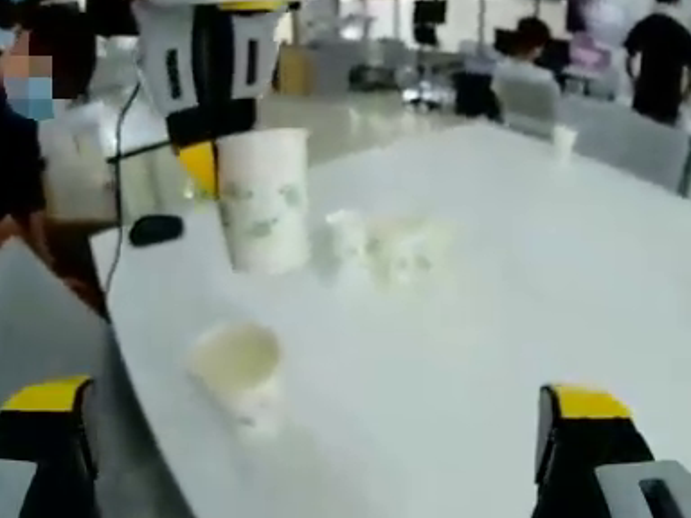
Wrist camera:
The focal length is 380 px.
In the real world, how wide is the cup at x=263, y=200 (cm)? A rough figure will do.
Close to 7 centimeters.
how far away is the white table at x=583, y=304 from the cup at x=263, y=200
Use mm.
416 millimeters
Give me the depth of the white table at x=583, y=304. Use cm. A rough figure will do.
38 centimeters from the camera.
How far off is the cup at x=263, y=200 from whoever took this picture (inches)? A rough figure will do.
It's roughly 12 inches from the lens.
